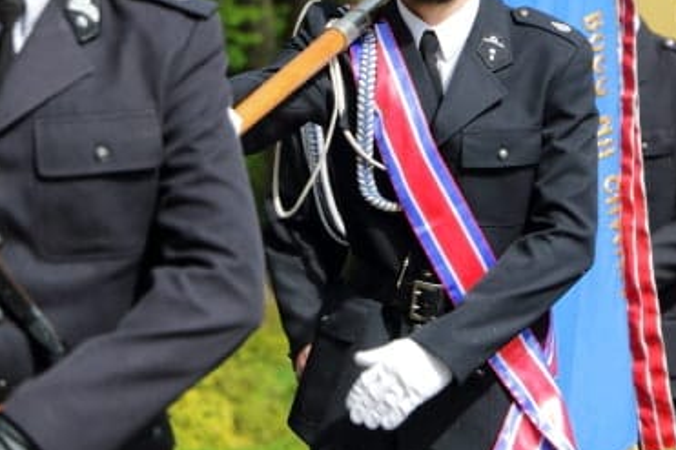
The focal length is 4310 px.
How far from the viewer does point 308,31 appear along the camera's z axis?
36.8 ft

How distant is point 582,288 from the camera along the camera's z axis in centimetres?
1210

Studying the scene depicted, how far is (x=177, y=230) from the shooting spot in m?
6.93

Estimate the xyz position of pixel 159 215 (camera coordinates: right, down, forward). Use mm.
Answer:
(-288, -15, 6978)

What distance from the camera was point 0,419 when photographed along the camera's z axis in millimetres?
6566

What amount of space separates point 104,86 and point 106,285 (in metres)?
0.32

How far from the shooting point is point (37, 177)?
270 inches

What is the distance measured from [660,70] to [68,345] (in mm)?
7789

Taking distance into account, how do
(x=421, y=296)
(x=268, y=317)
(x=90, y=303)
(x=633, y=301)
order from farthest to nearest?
(x=268, y=317), (x=633, y=301), (x=421, y=296), (x=90, y=303)

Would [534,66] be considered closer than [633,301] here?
Yes

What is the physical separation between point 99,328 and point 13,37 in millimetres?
492

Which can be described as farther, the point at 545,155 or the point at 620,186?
the point at 620,186

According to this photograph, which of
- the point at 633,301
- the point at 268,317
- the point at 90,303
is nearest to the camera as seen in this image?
the point at 90,303

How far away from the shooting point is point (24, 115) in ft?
22.5

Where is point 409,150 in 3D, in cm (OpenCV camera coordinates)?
(17, -18, 1033)

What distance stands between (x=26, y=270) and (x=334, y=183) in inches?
151

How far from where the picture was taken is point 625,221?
12.5m

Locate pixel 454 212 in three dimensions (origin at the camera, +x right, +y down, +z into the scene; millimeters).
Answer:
(276, -30, 10211)

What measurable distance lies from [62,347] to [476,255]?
3432mm

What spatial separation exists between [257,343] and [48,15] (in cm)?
1574

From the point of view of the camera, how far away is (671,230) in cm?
1424

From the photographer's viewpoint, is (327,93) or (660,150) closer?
(327,93)

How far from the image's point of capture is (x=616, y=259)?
12354mm
